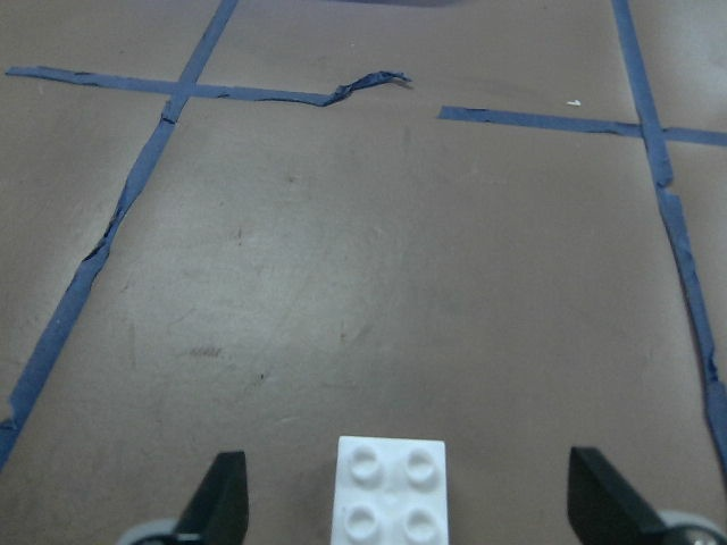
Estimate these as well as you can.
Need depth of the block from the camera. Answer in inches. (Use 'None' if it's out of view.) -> 5.7
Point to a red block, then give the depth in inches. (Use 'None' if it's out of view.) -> None
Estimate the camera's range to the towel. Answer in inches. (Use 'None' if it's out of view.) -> None
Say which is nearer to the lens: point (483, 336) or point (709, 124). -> point (483, 336)
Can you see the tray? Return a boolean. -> False
